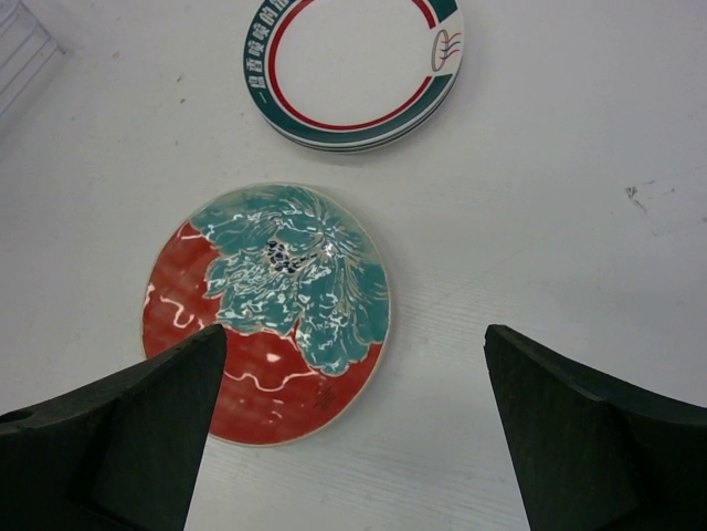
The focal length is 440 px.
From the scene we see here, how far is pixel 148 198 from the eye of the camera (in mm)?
423

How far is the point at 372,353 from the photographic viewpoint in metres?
0.33

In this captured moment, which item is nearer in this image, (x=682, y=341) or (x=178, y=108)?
(x=682, y=341)

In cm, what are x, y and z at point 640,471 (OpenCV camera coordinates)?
(4.5, 3.2, 6.8)

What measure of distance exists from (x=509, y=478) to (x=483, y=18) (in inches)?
15.55

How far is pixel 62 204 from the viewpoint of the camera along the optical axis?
17.36 inches

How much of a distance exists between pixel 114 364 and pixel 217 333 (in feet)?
1.03

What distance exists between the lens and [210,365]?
0.437 ft

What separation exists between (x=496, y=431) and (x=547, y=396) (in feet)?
0.82

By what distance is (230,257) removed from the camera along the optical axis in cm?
38.2

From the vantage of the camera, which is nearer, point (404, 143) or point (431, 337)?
point (431, 337)

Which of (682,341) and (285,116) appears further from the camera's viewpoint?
(285,116)

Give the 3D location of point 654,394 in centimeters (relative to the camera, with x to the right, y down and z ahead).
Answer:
(5.9, 2.5, 8.5)

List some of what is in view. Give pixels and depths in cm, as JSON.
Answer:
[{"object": "white plate", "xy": [354, 66], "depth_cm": 39.6}, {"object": "red-teal plate", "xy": [265, 310], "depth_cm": 36.8}]

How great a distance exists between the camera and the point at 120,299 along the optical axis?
40.6cm

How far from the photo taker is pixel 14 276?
43.3 cm

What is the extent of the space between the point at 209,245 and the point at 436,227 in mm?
199

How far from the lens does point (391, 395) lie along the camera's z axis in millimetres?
344
